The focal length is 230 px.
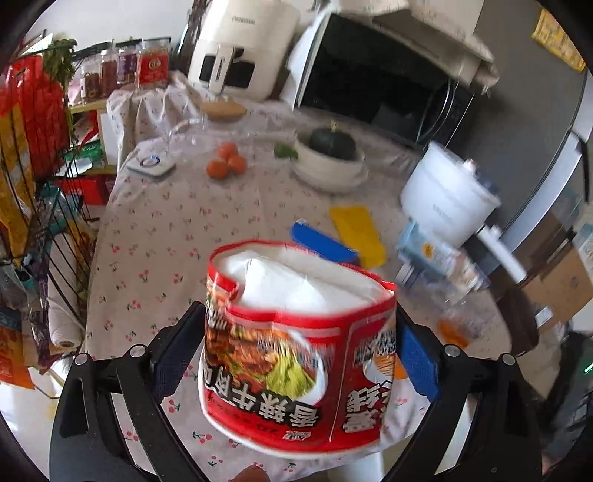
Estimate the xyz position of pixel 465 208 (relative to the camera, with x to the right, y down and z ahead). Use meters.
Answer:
(0.354, -0.071, 0.378)

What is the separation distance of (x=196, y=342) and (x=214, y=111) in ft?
1.156

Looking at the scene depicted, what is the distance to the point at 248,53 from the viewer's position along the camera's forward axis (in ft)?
1.233

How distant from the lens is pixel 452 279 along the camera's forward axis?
0.303 metres

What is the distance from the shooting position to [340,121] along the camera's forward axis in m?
0.491

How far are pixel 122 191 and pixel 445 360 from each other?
0.443m

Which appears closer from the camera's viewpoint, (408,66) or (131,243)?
(131,243)

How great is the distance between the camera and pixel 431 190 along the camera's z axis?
42.0 cm

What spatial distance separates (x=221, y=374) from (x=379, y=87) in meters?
0.568

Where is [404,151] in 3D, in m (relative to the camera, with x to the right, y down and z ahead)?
(0.320, -0.269, 0.587)

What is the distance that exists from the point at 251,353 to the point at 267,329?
1.2 cm

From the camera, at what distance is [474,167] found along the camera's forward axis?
0.396 m

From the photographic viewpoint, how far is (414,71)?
1.199 feet

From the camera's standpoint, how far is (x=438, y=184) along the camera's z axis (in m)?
0.403

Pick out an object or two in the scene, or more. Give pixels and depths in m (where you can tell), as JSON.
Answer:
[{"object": "blue box", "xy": [322, 243]}, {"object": "wire rack", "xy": [33, 178]}, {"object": "yellow cloth", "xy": [358, 235], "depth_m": 0.368}, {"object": "red instant-noodle cup", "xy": [297, 356], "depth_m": 0.071}, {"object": "brown bin", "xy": [519, 326]}, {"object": "air fryer", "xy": [241, 48], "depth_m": 0.362}]

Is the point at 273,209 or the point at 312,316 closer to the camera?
the point at 312,316

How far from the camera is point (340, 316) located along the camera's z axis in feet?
0.237

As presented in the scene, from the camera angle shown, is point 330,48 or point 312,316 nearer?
point 312,316
